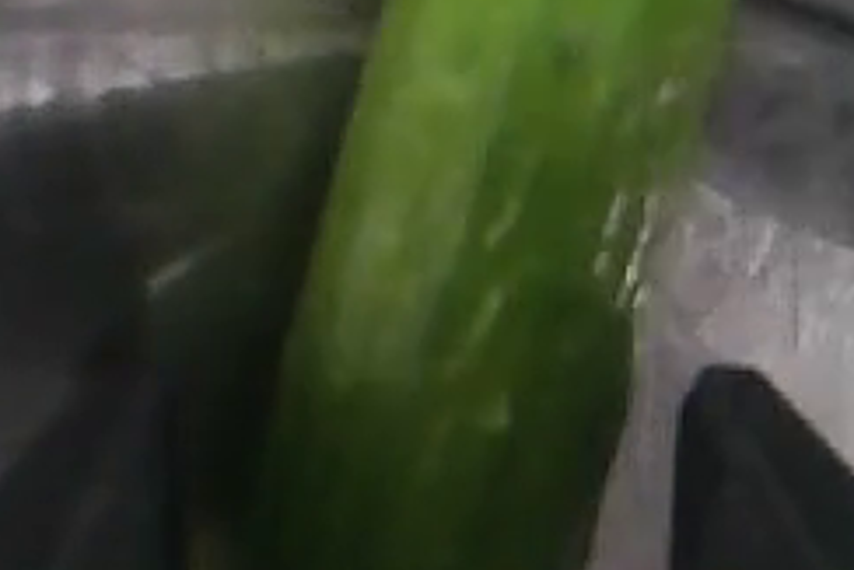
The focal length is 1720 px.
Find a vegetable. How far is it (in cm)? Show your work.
Location: (544, 57)
Opposite edges: (296, 312), (623, 403)
Size in pixels = √((623 − 296)² + (403 − 312)²) = 339 px
Actual size ≈ 2.1 cm
Depth = focal length × actual size ÷ size in pixels = 1720 × 2.1 ÷ 339 = 10.7 cm
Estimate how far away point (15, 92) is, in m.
0.108
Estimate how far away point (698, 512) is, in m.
0.106
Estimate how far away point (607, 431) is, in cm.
11.0
